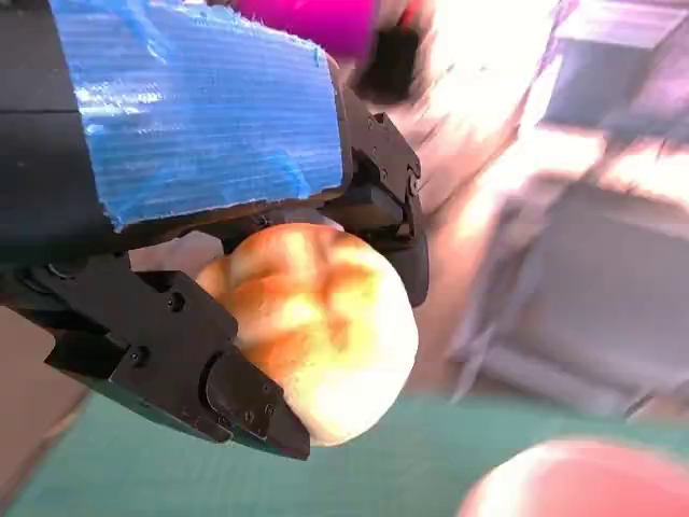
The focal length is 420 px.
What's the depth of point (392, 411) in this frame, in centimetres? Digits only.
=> 39.8
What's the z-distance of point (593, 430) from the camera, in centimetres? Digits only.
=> 41.6
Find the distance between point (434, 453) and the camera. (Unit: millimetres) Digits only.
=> 360
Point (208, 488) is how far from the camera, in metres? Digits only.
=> 0.296
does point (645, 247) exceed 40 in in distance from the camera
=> Nope
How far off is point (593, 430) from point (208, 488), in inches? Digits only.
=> 14.4
